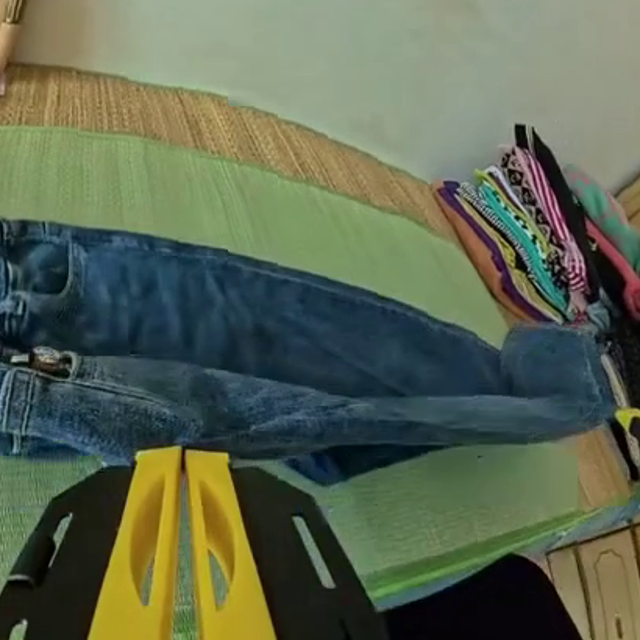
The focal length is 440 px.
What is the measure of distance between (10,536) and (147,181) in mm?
547

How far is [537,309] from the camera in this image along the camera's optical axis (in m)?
1.205

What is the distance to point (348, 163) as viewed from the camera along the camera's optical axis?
3.696 feet

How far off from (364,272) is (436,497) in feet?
1.337

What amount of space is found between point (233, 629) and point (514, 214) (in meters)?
1.288

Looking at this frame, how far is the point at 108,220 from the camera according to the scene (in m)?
0.547

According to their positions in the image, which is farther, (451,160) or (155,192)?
(451,160)

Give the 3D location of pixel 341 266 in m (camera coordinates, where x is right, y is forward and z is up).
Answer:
(0.037, 0.778, 0.092)

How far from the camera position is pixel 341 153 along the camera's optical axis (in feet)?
3.741

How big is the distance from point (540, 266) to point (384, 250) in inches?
18.26

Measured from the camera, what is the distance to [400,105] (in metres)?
1.173

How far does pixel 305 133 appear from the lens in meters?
1.102

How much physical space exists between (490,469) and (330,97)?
2.990ft

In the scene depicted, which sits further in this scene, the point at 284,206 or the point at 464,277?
the point at 464,277

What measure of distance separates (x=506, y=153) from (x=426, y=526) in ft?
3.588

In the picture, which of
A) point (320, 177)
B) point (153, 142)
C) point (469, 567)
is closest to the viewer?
point (469, 567)

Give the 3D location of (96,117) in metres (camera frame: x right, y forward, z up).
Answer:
(-0.356, 0.701, 0.385)

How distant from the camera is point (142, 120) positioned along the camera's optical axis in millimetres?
763

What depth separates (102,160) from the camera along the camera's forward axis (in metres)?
0.627

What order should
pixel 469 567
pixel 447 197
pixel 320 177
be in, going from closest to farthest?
pixel 469 567
pixel 320 177
pixel 447 197

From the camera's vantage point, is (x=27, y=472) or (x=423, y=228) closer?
(x=27, y=472)

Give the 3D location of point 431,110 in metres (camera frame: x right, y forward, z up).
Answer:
(0.328, 1.208, 0.586)

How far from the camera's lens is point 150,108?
810 millimetres
